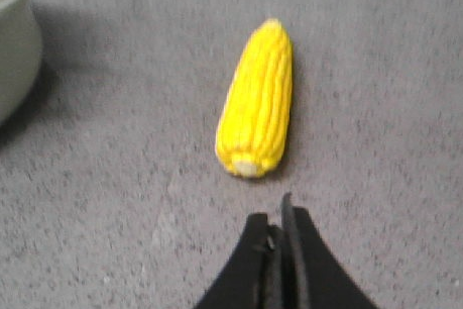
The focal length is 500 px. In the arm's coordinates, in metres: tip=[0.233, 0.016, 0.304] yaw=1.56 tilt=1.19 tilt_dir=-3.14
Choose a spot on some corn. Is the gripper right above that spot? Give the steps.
Corn: at (254, 120)
Spot straight below the gripper: below the picture
Offset right in the picture ≈ -0.022 m
Offset up in the picture ≈ 0.197 m
Picture right, in the arm's axes = (cos(yaw), sin(yaw)) = (cos(1.56), sin(1.56)) = (0.011, 1.000)
Picture up, in the arm's axes = (-sin(yaw), cos(yaw)) = (-1.000, 0.011)
Move = offset right × picture right + offset up × picture up = -0.022 × (0.011, 1.000) + 0.197 × (-1.000, 0.011) = (-0.197, -0.020) m
New position = tip + move = (0.233, 0.016) + (-0.197, -0.020) = (0.036, -0.004) m
Length of the move = √((-0.197)² + (-0.020)²) = 0.198 m
Lined up (within 0.02 m)? 0.198 ≥ 0.02, so no
